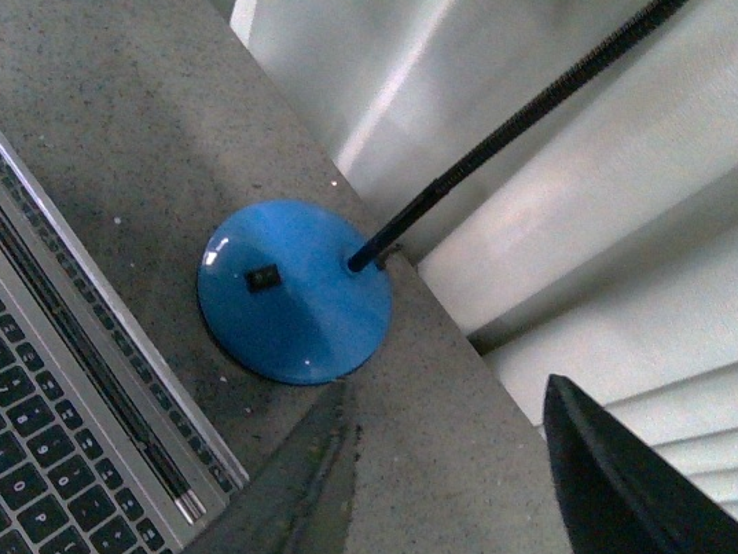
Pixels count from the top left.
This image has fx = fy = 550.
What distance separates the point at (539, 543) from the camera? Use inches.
15.3 in

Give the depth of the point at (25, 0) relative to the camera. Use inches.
16.0 in

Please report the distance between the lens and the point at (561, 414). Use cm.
9.5 cm

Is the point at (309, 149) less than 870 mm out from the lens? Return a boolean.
True

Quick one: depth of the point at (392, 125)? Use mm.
401 mm

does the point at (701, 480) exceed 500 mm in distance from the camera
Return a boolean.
False

